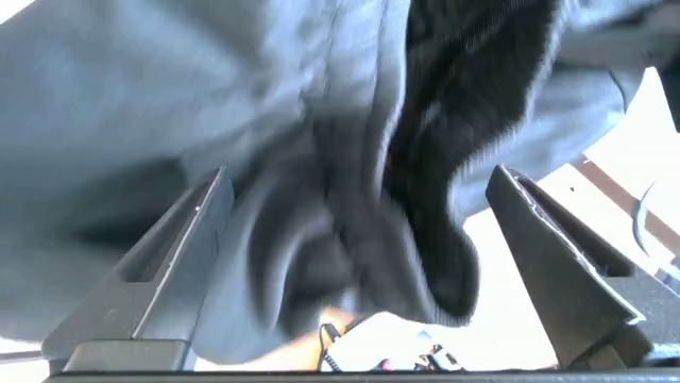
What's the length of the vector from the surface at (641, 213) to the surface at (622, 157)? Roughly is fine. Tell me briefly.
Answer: approx 0.2 meters
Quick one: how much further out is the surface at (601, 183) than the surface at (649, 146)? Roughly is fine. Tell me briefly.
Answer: Roughly 0.2 meters.
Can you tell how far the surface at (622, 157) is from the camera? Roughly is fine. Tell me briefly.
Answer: About 1.3 meters.
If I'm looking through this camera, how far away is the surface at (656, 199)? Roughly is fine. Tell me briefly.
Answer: About 1.3 meters from the camera.
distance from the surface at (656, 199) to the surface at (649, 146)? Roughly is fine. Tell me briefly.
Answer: It's about 0.2 meters.
